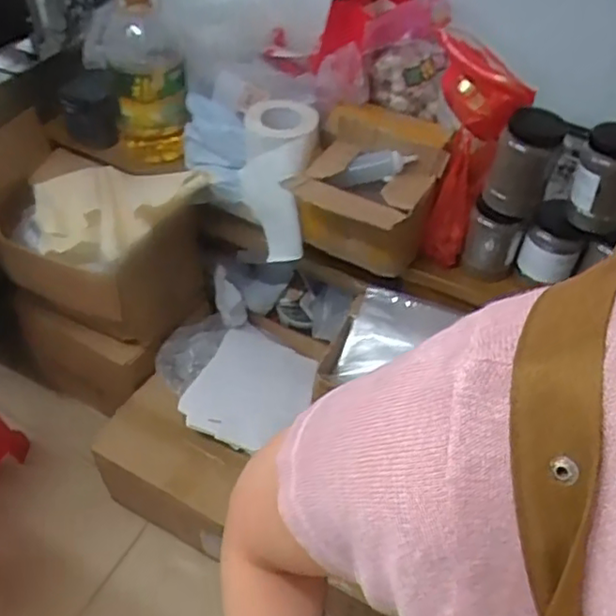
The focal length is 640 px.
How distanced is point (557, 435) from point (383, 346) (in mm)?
990

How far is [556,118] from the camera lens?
1.01m

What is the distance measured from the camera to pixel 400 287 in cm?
120.0

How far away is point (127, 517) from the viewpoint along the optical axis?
1.64 metres

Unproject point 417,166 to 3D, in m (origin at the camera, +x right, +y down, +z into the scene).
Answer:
(0.186, -0.241, 1.094)

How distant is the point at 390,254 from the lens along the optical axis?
112.5 centimetres

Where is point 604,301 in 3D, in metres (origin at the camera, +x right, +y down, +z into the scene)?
(0.105, -0.002, 0.227)

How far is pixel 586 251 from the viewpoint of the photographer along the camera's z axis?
3.490 ft

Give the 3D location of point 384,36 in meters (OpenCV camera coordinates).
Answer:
(0.132, -0.470, 1.111)

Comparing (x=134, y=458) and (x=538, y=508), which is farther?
(x=134, y=458)

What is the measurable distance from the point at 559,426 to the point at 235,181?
1.11m

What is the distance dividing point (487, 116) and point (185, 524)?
107.8 cm

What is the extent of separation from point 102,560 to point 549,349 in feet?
5.25

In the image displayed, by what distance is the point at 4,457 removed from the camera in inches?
63.16

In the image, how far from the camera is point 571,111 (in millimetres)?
1002

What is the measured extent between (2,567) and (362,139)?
4.114ft

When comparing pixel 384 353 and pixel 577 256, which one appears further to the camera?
pixel 384 353

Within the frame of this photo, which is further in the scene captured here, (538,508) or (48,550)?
(48,550)

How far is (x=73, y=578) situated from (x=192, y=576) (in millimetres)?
334

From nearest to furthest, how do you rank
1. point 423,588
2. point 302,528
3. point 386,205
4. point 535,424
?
point 535,424, point 423,588, point 302,528, point 386,205

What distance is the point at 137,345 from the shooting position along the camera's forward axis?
1.51m

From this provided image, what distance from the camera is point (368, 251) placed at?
44.21 inches

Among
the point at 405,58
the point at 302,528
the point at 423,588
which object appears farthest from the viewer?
the point at 405,58
